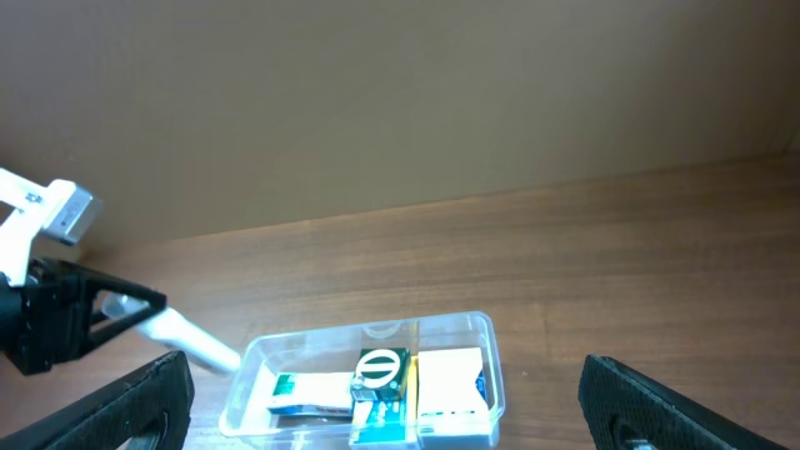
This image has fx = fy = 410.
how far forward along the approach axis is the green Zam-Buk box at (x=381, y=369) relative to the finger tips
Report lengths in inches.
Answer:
Approx. 12.0 inches
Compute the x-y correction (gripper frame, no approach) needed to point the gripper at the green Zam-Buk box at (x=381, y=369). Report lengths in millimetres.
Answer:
20 millimetres left, 296 millimetres down
